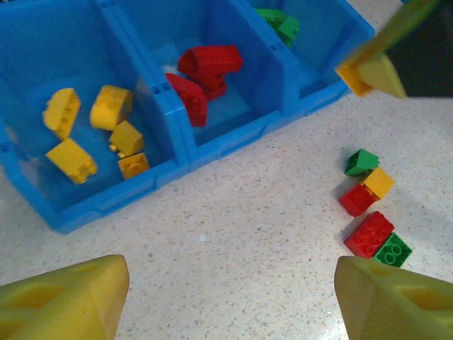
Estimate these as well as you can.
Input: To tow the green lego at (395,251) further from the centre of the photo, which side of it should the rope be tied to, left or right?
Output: right
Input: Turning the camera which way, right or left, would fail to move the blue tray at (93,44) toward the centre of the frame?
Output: right
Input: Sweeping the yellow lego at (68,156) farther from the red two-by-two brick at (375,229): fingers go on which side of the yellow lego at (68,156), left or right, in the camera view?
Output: right
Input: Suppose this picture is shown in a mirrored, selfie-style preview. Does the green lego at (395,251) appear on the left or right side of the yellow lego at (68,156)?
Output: left
